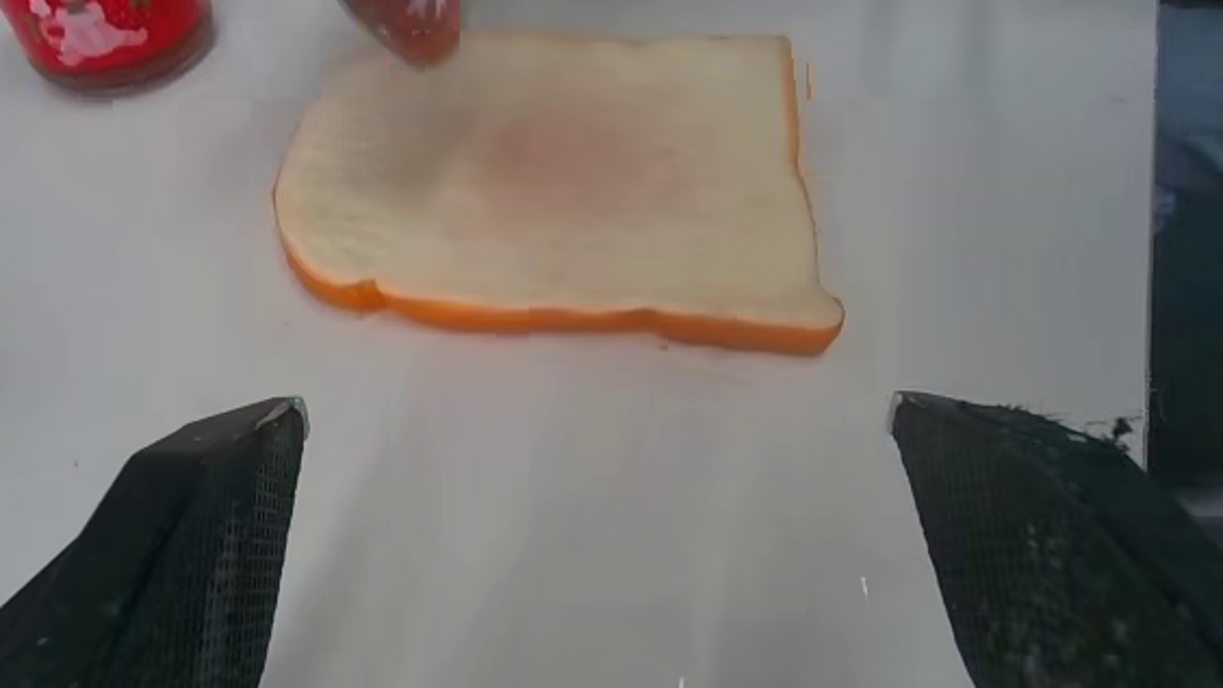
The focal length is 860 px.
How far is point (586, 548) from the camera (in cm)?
16.5
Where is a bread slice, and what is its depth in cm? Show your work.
Position in the image: (541, 181)
Edge pixels: (276, 190), (805, 195)
Span in pixels = sqrt((805 - 276)^2 + (195 - 190)^2) = 529 px
Real span ≈ 13.1 cm
Distance from the camera = focal length * real span / span in pixels = 860 * 13.1 / 529 = 21.3 cm
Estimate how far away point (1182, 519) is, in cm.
6.7
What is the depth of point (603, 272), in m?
0.196
